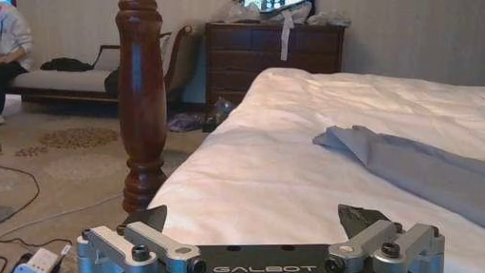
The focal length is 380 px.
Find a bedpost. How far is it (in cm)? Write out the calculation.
Pixel: (139, 55)
Endpoints: (120, 53), (160, 52)
Size in the image = √((160 - 120)² + (53 - 52)²) = 40 px
Real size ≈ 7.8 cm
Depth = focal length · real size / size in the image = 380 · 7.8 / 40 = 74.1 cm
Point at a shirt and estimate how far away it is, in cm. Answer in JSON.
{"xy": [445, 178], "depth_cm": 44.6}
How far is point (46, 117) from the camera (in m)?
3.410
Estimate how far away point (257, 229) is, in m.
0.323
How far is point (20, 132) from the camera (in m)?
2.894
